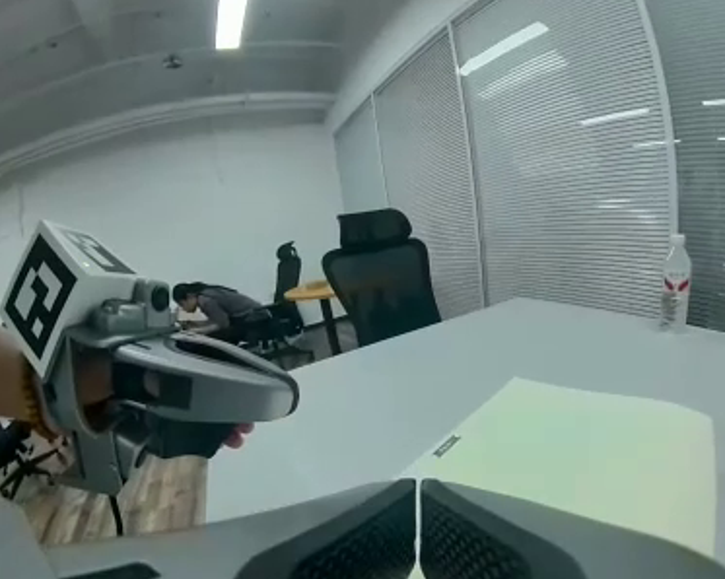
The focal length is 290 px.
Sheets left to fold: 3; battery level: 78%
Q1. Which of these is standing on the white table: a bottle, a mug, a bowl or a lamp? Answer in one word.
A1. Bottle

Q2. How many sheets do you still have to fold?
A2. 3 sheets

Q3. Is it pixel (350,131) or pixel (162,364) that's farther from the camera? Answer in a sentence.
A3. As for pixel (350,131) and pixel (162,364), the farther away is pixel (350,131).

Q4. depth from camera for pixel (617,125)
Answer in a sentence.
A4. The depth of pixel (617,125) is 33.3 inches.

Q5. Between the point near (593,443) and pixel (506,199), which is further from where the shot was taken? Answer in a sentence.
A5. Of pixel (506,199) and the point near (593,443), the more remote from the camera is pixel (506,199).

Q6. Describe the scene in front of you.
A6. You are over a white table in an office, with a pale yellow-green sheet and a clear plastic bottle on it. On the left, a hand holds a grey gripper-like device with a black-and-white marker cube attached. Behind the table are black office chairs, a person leaning forward, and glass partitions with blinds.

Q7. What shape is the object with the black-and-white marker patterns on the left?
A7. It is shaped like a cube.

